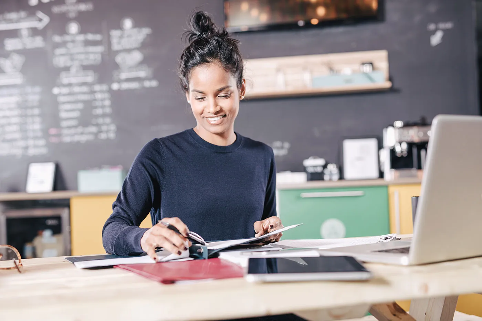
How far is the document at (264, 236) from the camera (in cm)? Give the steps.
Endpoints: (208, 245), (301, 225)
Real size ≈ 20.4 cm
Size in pixels = √((301 − 208)² + (245 − 225)²) = 95 px
Focal length ≈ 450 px
Depth = focal length × real size ÷ size in pixels = 450 × 20.4 ÷ 95 = 96.6 cm
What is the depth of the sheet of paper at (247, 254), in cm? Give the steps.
Endpoints: (219, 257), (318, 250)
Real size ≈ 18.8 cm
Size in pixels = √((318 − 219)² + (257 − 250)²) = 99 px
Depth = focal length × real size ÷ size in pixels = 450 × 18.8 ÷ 99 = 85.5 cm
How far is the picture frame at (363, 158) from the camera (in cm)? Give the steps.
Endpoints: (360, 138), (360, 179)
Real size ≈ 31.5 cm
Size in pixels = 179 − 138 = 41 px
Depth = focal length × real size ÷ size in pixels = 450 × 31.5 ÷ 41 = 345.7 cm
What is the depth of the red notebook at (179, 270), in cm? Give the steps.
Endpoints: (115, 266), (243, 274)
Real size ≈ 21.9 cm
Size in pixels = √((243 − 115)² + (274 − 266)²) = 128 px
Depth = focal length × real size ÷ size in pixels = 450 × 21.9 ÷ 128 = 77.0 cm
